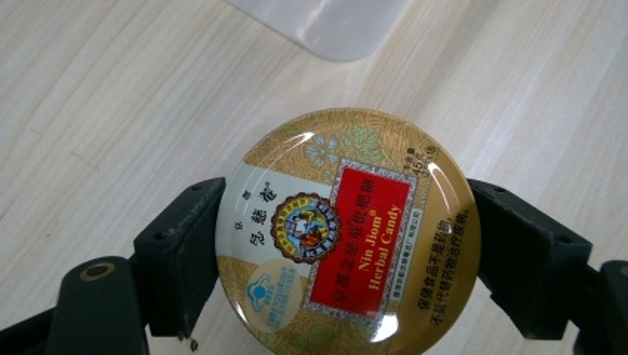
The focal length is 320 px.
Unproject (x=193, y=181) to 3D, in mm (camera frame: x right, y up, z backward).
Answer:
(-65, -2, -173)

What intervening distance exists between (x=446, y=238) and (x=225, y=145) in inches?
5.12

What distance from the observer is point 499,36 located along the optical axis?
191 mm

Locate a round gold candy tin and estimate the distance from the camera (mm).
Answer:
(348, 238), 80 mm

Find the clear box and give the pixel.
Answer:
[326, 24]

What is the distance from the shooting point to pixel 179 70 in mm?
182

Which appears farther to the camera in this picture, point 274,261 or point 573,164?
point 573,164

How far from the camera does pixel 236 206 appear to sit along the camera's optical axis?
0.08 m

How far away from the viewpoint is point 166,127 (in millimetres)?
176

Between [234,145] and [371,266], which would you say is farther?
[234,145]

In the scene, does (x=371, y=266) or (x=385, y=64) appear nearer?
(x=371, y=266)

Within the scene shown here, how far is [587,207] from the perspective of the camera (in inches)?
7.00

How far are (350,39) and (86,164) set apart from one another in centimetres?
16.2

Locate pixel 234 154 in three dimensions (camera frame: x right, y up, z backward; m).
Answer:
(-0.043, 0.013, -0.175)

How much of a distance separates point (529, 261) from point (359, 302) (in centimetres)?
4.0

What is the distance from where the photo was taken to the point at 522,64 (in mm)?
189

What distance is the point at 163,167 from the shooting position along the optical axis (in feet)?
0.57

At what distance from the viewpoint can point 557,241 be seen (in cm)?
6.6

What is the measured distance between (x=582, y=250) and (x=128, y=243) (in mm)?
184
